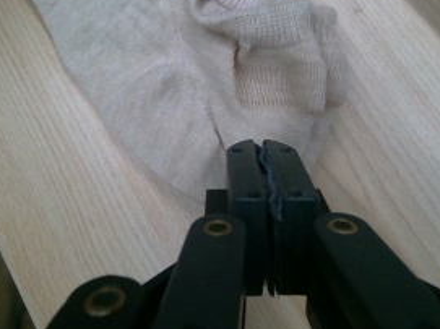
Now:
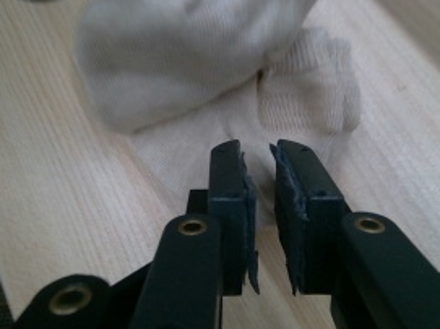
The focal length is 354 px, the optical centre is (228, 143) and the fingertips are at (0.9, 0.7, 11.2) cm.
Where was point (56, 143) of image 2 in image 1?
[22, 85]
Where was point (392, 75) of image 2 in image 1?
out of view
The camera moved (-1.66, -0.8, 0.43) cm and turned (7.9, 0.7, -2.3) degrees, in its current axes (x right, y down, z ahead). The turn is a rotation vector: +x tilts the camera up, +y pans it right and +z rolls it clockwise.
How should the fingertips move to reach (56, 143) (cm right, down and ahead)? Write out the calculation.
Match in image 1: (22, 85)
Lens distortion: small
With the camera's turn undone = (22, 85) rotated by (-7.9, -0.7, 2.3) degrees = (21, 126)
Parallax in x = 21 - 56 = -35 px
Pixels from centre = 21 - 228 = -207 px
Depth = (focal length * move right - pixels from centre * move ahead) / parallax = (354 * (-1.66) - (-207) * 0.43) / (-35) = (-587.64 - (-89.01)) / (-35) = -498.63 / (-35) = 14.2 cm
Right of the camera = (x - centre x) * depth / focal length = (56 - 228) * 14.2 / 354 = -6.9 cm
Down from the camera = (y - centre y) * depth / focal length = (143 - 143) * 14.2 / 354 = 0.0 cm
From the fingertips = (right, down, depth) - fingertips = (-6.9, 0.0, 14.2) - (0.9, 0.7, 11.2) = (-7.8, -0.7, 3.0) cm
Between the fingers? no
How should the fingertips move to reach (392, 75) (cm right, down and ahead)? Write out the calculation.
Match in image 1: out of view, so can't triangulate
Depth by eye: about 13.2 cm
Right of the camera = (x - centre x) * depth / focal length = (392 - 228) * 13.2 / 354 = 6.1 cm
Down from the camera = (y - centre y) * depth / focal length = (75 - 143) * 13.2 / 354 = -2.5 cm
From the fingertips = (right, down, depth) - fingertips = (6.1, -2.5, 13.2) - (0.9, 0.7, 11.2) = (5.2, -3.2, 2.0) cm
Between the fingers? no
